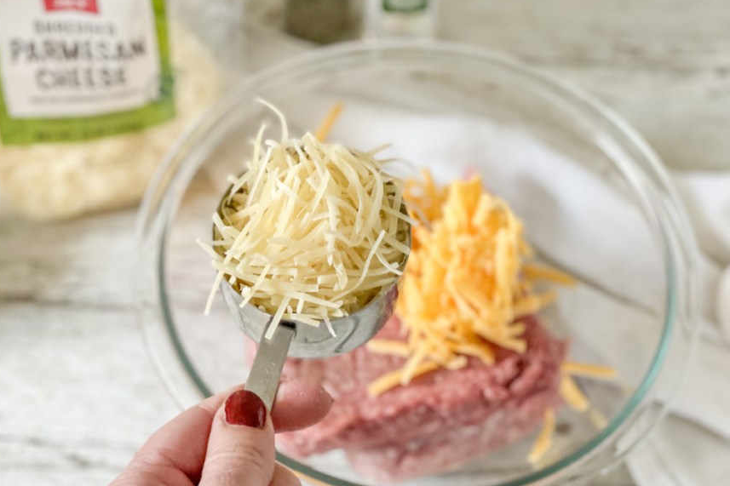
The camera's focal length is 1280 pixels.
(1) Camera-to-metal measuring cup range? Use m.
Solution: 0.454 m.
(2) The shredded parmesan cheese at x=308, y=229 or the mound of shredded cheese at x=472, y=294: which one is nearer the camera?
Solution: The shredded parmesan cheese.
(3) If I drew a straight line from the glass mixing bowl at x=521, y=165 to the mound of shredded cheese at x=472, y=294, how long would it be? Use m.
Solution: 0.110 m.
